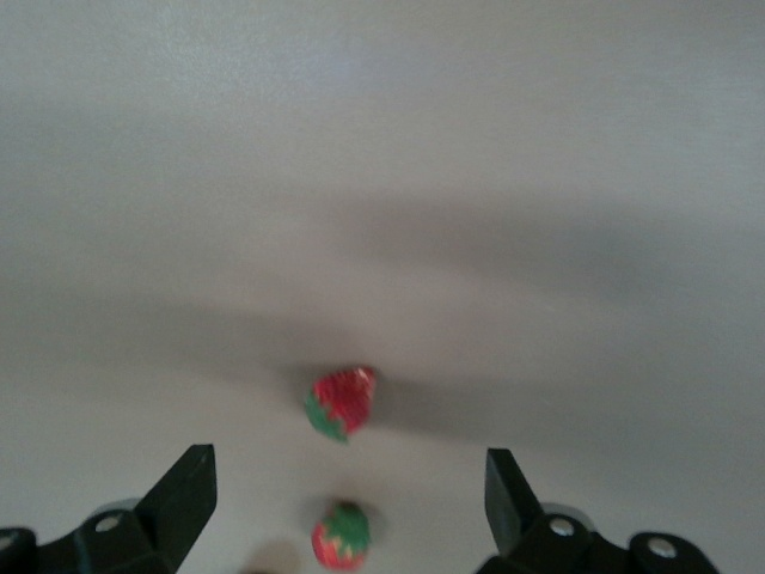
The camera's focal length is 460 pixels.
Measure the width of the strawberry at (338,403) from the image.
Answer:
~3.0 cm
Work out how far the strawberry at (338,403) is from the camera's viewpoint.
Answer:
~22.5 cm
